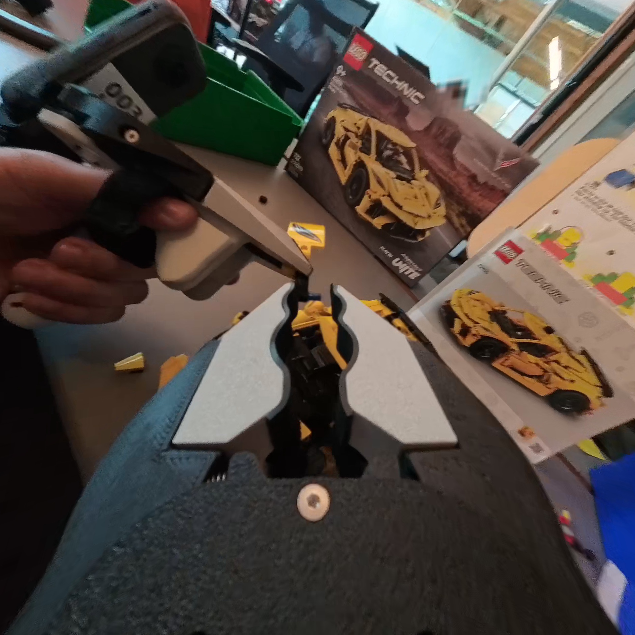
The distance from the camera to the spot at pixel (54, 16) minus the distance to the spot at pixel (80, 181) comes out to 367 mm.
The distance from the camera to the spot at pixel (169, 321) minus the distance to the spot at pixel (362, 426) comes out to 159 mm.
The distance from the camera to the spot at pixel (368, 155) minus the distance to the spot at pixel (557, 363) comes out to 145 mm.
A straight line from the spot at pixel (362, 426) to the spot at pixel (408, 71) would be 579 mm long.
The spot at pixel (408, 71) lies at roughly 435 mm from the camera.
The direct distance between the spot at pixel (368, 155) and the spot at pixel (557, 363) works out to 447 mm.
